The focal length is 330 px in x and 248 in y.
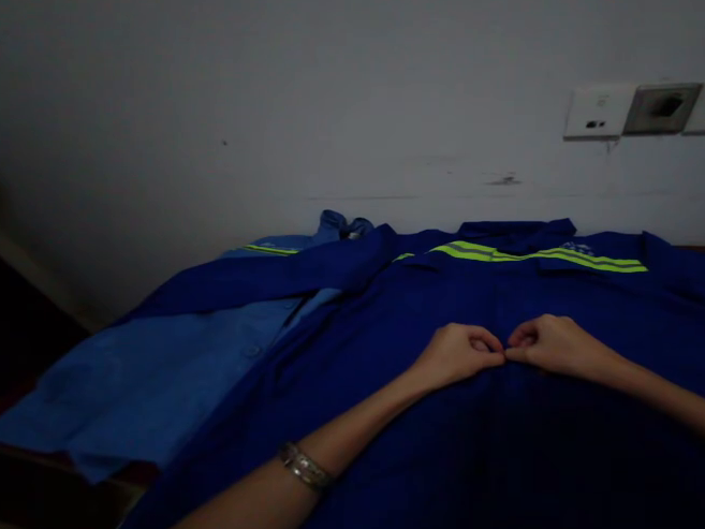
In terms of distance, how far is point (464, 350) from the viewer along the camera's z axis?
0.330 metres

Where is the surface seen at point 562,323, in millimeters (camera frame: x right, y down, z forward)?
(208, 78, 299)

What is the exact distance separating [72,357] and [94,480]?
22.9 cm

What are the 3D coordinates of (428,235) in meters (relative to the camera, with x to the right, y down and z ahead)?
(0.165, -0.082, 0.694)

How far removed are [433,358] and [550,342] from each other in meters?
0.115

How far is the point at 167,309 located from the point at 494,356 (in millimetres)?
495

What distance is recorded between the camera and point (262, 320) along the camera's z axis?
48.5 cm

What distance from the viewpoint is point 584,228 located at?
562 millimetres

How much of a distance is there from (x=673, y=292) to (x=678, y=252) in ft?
0.531

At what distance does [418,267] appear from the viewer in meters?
0.555

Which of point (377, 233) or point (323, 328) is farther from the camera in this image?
point (377, 233)

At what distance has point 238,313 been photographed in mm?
523

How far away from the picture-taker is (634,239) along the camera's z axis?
51.7cm

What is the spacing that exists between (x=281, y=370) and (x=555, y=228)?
21.83 inches

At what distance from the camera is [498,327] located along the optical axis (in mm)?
388

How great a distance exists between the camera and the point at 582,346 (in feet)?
0.898

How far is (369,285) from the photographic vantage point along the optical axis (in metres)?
0.525

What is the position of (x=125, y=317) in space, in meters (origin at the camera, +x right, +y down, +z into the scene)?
(-0.339, 0.106, 0.593)

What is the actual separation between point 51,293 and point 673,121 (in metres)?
1.919
